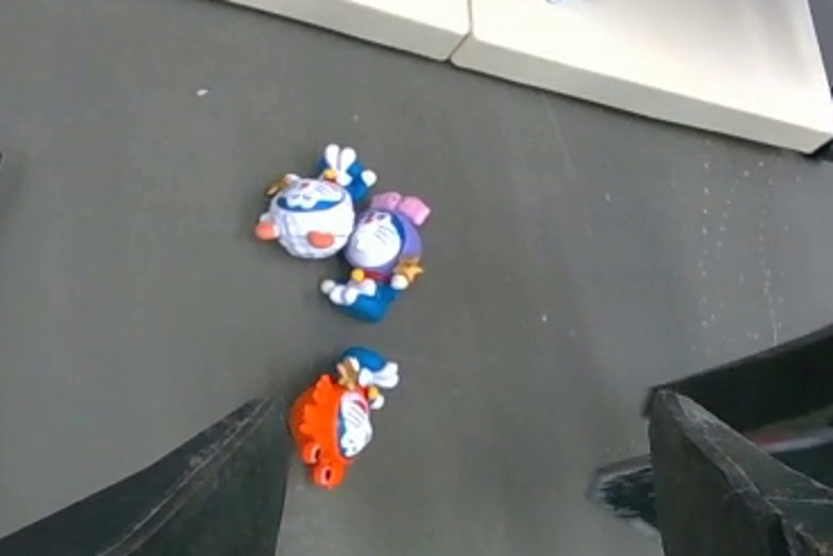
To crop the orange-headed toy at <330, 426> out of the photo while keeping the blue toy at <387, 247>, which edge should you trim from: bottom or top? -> bottom
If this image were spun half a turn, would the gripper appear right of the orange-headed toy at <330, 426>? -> no
